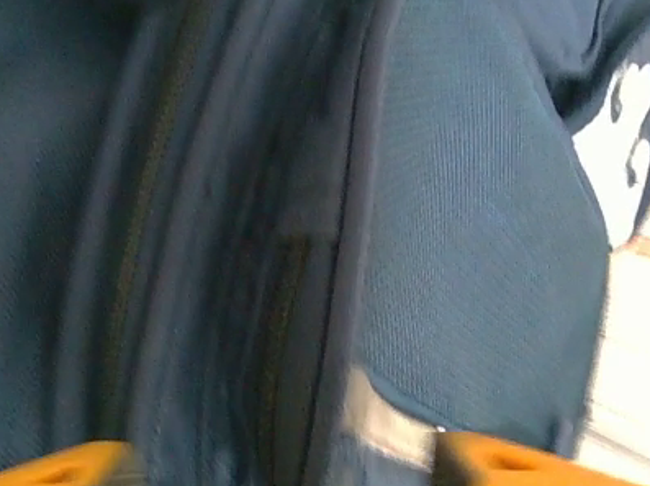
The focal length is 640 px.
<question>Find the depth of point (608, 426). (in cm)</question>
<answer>Around 75.5 centimeters.</answer>
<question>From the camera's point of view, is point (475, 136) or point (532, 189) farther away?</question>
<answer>It's point (532, 189).</answer>
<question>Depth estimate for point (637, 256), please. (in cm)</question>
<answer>Around 80.2 centimeters.</answer>
